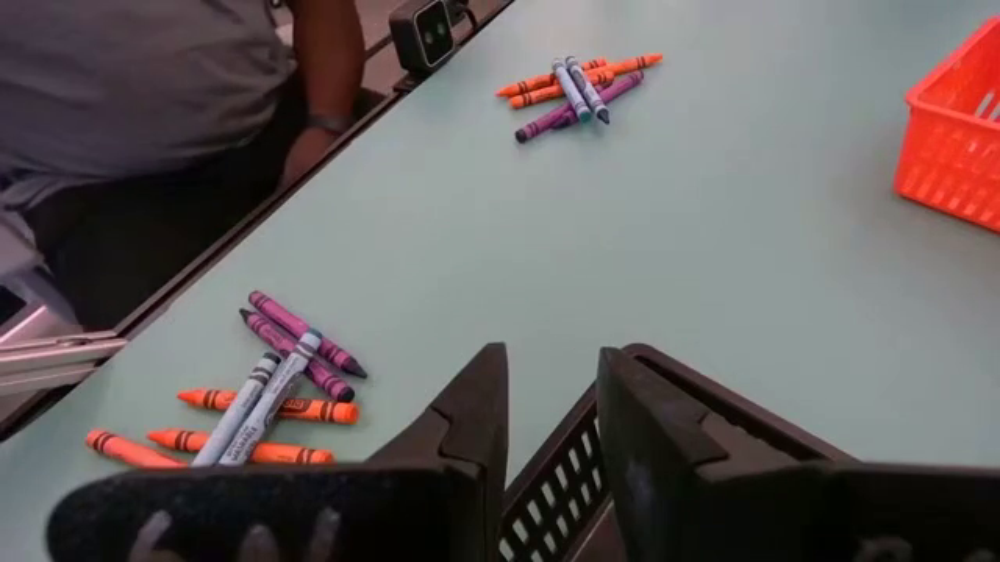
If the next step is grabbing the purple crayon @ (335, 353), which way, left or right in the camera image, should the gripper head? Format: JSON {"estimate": "left"}
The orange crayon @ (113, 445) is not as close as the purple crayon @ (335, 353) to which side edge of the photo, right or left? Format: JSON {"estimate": "right"}
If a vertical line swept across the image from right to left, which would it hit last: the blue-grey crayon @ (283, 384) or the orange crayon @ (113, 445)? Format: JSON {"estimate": "the orange crayon"}
